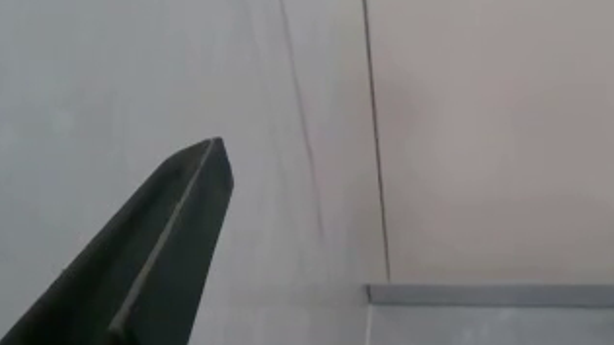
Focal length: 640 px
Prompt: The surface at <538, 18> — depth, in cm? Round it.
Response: It's 53 cm away.

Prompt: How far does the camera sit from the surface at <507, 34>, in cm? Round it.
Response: I'd say 55 cm.

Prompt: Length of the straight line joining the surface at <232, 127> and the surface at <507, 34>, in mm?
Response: Close to 325 mm.

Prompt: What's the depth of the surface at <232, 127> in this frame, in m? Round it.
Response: Around 0.32 m.

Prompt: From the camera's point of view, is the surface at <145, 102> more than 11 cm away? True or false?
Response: True

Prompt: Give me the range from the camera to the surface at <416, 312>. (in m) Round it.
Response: Its depth is about 0.87 m.

